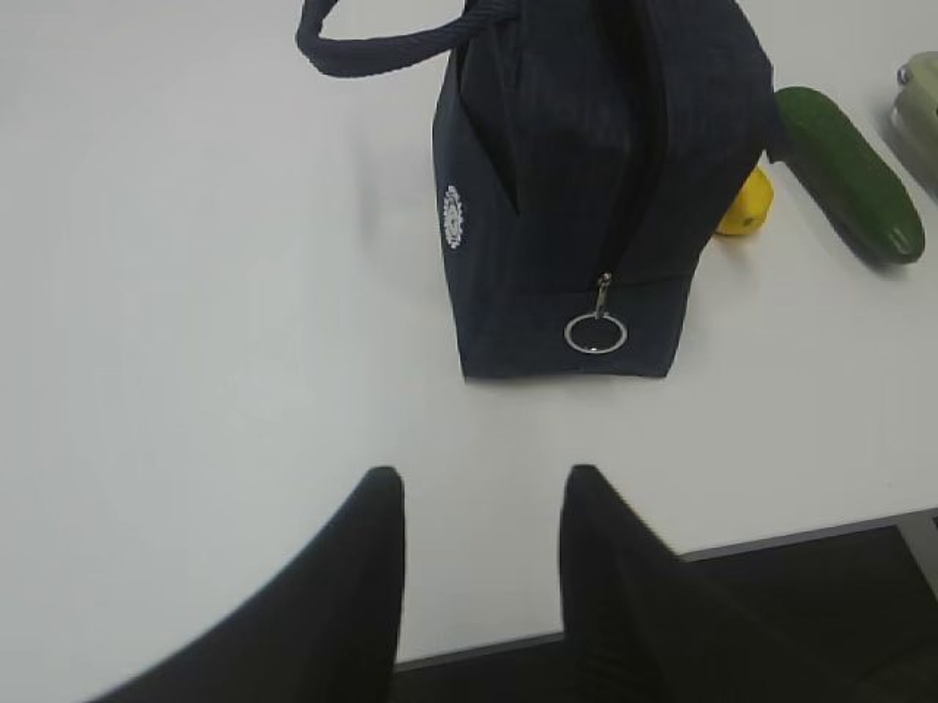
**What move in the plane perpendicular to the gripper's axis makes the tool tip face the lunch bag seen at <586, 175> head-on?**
right by 46 millimeters, then up by 24 millimeters

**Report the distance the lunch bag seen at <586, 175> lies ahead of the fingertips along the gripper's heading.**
205 millimeters

